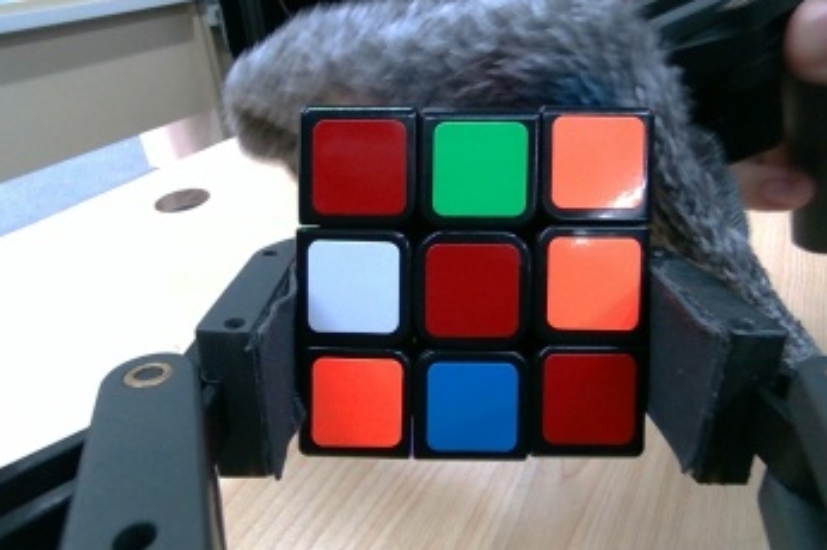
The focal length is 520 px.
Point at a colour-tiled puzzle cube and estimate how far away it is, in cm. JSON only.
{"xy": [474, 235], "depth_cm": 9.0}
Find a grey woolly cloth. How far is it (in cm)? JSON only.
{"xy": [534, 44], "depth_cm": 11.7}
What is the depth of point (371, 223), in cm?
9.1
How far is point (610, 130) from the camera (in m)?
0.087
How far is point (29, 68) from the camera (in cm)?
133.1
